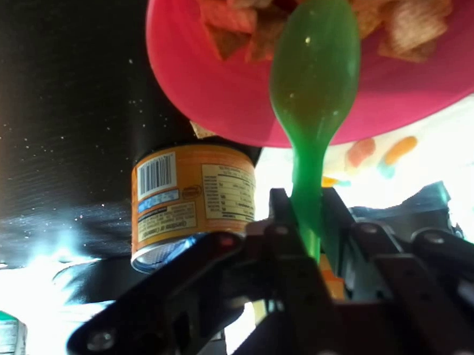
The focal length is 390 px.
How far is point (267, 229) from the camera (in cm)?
12.8
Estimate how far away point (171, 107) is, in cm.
20.8
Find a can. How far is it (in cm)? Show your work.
Position in the image: (194, 178)
Opposite edges: (132, 208), (254, 208)
Size in pixels = 254 - 132 = 122 px
Real size ~ 7.5 cm
Depth = focal length * real size / size in pixels = 390 * 7.5 / 122 = 24.0 cm
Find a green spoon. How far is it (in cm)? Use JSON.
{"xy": [315, 64], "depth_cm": 13.1}
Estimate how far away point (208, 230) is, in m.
0.216
